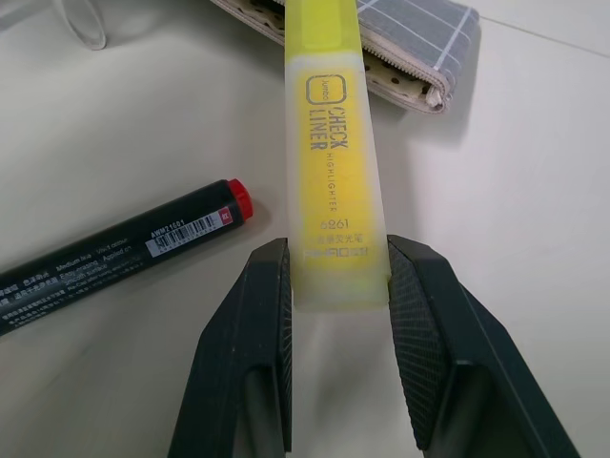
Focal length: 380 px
Of point column 453, row 49 and point column 157, row 278, the one nearer the lens is point column 157, row 278.
Point column 329, row 250 sits 89 mm from the camera.
From the viewpoint, point column 176, row 222 is farther than point column 304, row 67 by approximately 22 mm.
Relative to the camera, point column 413, row 271 sits at a depth of 73 mm.
The camera sees point column 199, row 252 at a depth of 144 mm.
